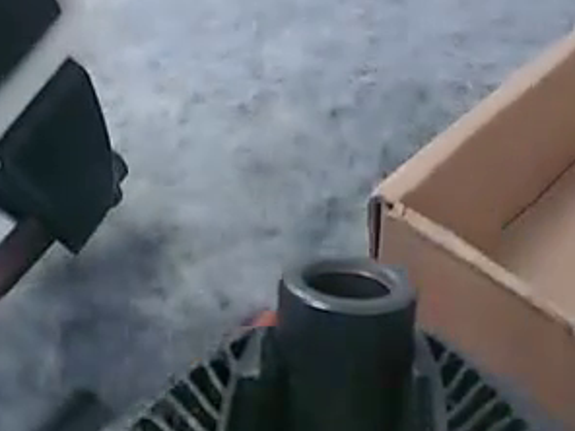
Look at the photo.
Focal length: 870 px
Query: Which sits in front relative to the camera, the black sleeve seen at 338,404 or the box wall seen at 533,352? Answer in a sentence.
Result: It looks like the black sleeve is nearer.
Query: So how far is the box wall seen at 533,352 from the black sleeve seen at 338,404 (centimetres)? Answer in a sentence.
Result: That's roughly 6.8 cm.
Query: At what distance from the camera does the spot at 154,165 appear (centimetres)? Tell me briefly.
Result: About 26.4 cm.
